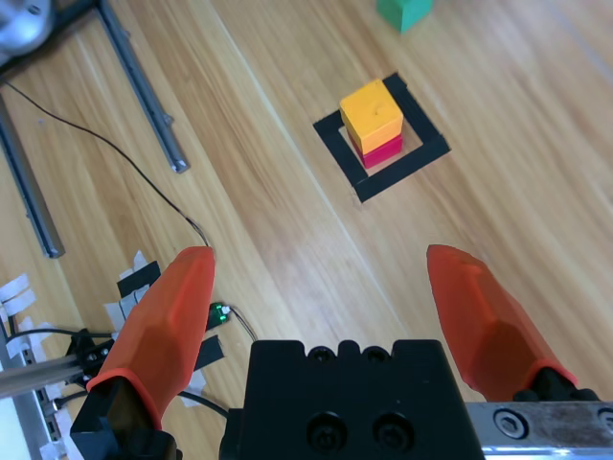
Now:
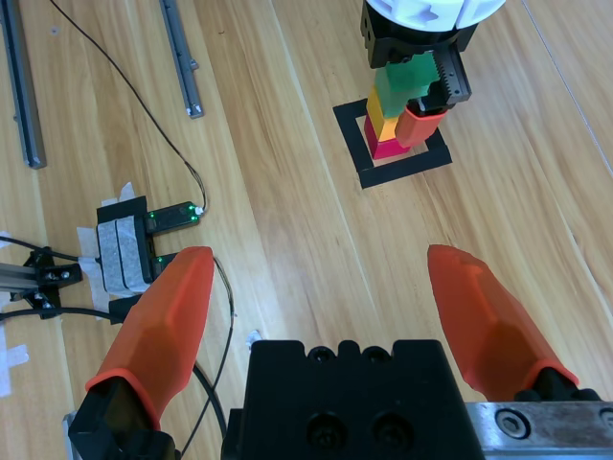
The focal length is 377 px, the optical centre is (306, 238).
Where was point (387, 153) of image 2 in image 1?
[379, 159]
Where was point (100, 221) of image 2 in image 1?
[122, 295]
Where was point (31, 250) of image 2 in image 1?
[70, 336]
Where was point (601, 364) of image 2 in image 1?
out of view
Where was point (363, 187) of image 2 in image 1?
[362, 200]
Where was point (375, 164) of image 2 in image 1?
[369, 173]
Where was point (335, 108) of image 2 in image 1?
[315, 125]
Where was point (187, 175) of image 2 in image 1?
[189, 231]
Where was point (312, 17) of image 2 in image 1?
[271, 34]
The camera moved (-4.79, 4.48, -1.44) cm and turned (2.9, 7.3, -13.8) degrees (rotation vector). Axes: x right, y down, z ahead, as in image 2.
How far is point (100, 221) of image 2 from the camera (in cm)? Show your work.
Same point in image 1: (122, 295)
Lens distortion: small
With the camera's turn undone = (122, 295) rotated by (-2.9, -7.3, 13.8) degrees = (45, 264)
Parallax in x = 45 − 100 = -55 px
Pixels from centre = 45 − 306 = -261 px
Depth = (focal length × move right − pixels from centre × move ahead) / parallax = (377 × (-4.79) − (-261) × (-1.44)) / (-55) = (-1805.83 − 375.84) / (-55) = -2181.67 / (-55) = 39.7 cm
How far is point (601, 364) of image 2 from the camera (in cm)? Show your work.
Same point in image 1: out of view, so can't triangulate
Depth ≈ 35.7 cm
